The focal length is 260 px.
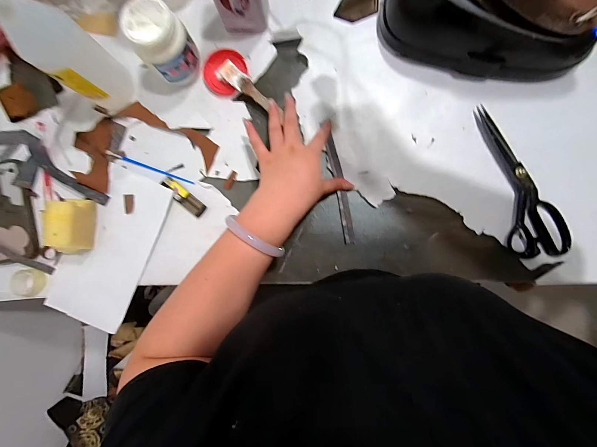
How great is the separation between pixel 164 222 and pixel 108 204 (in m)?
0.099

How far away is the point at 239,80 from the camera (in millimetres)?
408

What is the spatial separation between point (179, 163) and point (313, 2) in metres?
0.343

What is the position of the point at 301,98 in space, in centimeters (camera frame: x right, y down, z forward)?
(0.5, -20.2, 42.3)

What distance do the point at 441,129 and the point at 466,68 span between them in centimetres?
9.9

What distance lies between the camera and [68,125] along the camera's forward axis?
0.424m

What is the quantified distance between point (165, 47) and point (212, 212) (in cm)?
23.4

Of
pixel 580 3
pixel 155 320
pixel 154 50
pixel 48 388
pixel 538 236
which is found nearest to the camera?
pixel 580 3

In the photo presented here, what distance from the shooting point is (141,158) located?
43.1 cm

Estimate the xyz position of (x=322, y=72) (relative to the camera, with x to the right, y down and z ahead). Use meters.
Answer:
(0.039, -0.246, 0.426)

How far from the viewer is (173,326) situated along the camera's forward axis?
295 millimetres

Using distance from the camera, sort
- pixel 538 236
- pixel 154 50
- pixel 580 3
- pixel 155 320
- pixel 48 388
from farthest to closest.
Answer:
pixel 48 388 → pixel 538 236 → pixel 154 50 → pixel 155 320 → pixel 580 3

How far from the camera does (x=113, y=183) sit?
0.425 meters

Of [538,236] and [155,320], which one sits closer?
[155,320]

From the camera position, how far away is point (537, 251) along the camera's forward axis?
391 millimetres

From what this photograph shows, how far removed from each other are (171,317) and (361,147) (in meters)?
0.354

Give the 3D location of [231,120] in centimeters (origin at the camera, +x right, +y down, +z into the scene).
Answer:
(-10.9, -16.7, 42.8)

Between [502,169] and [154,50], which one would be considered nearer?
[154,50]

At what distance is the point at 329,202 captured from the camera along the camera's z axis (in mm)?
418

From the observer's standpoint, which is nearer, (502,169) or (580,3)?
(580,3)

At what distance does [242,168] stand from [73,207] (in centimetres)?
24.8

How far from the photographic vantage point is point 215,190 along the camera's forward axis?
42.4 cm

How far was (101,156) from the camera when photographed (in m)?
0.422
